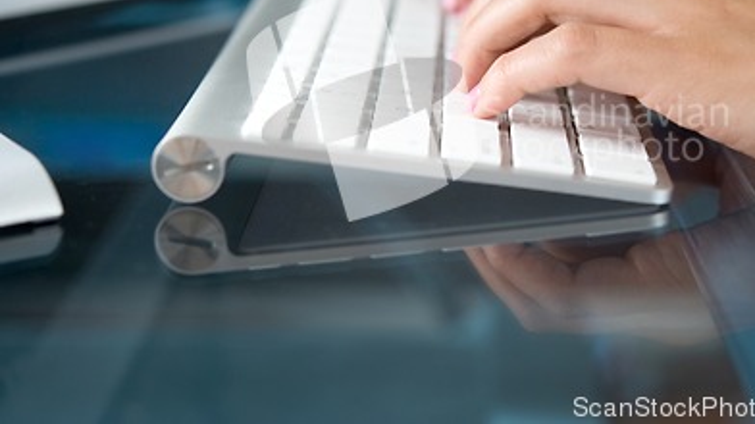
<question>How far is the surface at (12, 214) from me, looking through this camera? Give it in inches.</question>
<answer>20.1 in</answer>
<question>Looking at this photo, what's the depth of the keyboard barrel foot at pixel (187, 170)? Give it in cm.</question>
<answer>50.8 cm</answer>
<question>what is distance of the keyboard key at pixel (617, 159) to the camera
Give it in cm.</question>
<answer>53.1 cm</answer>
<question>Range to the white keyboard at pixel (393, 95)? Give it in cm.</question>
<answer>55.1 cm</answer>
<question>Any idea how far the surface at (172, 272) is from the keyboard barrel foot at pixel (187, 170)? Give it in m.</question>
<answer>0.029 m</answer>
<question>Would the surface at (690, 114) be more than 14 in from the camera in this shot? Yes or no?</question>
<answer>yes</answer>
